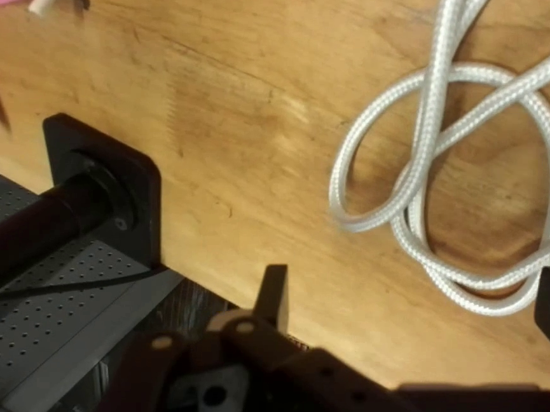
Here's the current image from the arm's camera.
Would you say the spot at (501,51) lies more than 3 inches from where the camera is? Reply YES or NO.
YES
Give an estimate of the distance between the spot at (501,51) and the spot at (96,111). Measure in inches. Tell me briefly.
The distance of the spot at (501,51) from the spot at (96,111) is about 8.2 inches.
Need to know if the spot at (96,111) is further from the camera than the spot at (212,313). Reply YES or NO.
NO
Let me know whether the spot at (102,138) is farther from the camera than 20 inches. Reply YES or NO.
NO
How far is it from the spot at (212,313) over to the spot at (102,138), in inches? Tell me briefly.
Measured in 3D, the distance from the spot at (212,313) to the spot at (102,138) is 55.7 inches.
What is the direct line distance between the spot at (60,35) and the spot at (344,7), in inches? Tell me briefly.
Between the spot at (60,35) and the spot at (344,7), the distance is 6.1 inches.
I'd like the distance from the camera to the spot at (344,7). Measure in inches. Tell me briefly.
In this image, the depth of the spot at (344,7) is roughly 6.5 inches.
